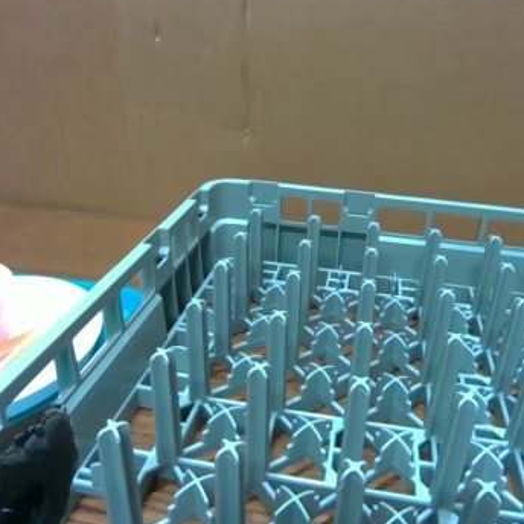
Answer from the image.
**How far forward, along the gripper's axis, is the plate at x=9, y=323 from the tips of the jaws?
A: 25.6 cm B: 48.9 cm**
A

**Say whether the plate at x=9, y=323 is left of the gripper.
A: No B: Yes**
B

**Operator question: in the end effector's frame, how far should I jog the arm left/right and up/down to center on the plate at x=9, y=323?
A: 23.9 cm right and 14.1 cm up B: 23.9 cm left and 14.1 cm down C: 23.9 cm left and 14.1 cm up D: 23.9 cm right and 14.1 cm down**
B

